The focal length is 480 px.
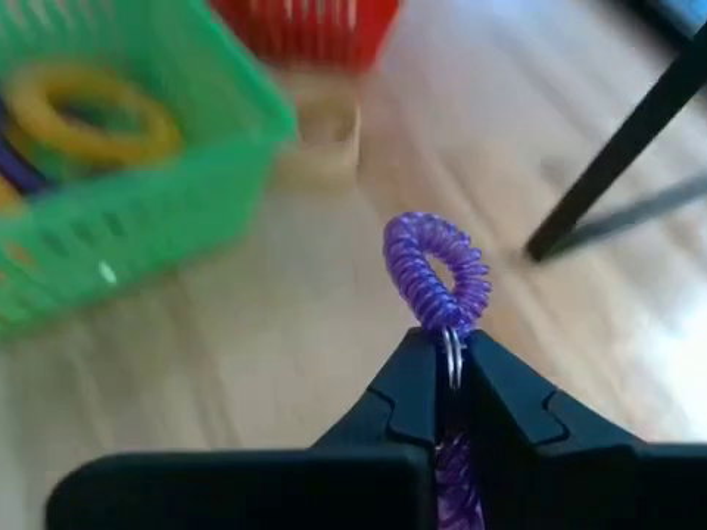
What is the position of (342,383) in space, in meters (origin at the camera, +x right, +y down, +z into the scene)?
(-0.003, 0.039, 0.159)

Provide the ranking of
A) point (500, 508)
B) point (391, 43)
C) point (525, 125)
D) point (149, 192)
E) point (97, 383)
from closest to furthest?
point (500, 508) < point (149, 192) < point (97, 383) < point (525, 125) < point (391, 43)

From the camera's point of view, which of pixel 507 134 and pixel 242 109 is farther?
pixel 507 134

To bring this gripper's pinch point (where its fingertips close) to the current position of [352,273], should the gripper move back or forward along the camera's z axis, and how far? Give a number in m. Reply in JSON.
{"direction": "forward", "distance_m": 0.076}

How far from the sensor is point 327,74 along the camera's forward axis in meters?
0.24

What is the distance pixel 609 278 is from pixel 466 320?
130mm

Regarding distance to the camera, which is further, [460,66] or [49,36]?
[460,66]

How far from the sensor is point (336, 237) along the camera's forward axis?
191mm

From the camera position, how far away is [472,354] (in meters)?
0.09

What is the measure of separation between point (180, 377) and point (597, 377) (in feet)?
0.48

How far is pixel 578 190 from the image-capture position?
16.5 centimetres

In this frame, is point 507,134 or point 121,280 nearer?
point 121,280

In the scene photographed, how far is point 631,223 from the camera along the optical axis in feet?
0.72

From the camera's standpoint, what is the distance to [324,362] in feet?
0.53

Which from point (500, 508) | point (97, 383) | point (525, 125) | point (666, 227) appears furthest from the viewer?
point (525, 125)

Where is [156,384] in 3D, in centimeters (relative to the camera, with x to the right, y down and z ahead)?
(-5.9, 3.6, 15.2)

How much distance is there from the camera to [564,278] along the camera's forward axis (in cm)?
19.5

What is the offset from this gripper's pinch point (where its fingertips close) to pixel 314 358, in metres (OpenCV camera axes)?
(-0.036, 0.013, 0.056)

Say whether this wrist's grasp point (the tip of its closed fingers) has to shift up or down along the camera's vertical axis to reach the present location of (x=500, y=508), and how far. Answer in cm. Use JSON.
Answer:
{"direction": "down", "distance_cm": 1.8}

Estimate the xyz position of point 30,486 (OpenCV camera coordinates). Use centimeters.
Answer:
(-8.4, 5.8, 13.4)

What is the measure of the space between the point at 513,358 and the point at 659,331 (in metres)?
0.14

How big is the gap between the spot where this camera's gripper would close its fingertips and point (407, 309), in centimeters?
7.0

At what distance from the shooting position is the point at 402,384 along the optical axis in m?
0.07

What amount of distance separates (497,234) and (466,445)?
0.431ft

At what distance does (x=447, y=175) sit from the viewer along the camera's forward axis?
0.22 meters

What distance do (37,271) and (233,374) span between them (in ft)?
0.20

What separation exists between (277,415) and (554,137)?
0.20 meters
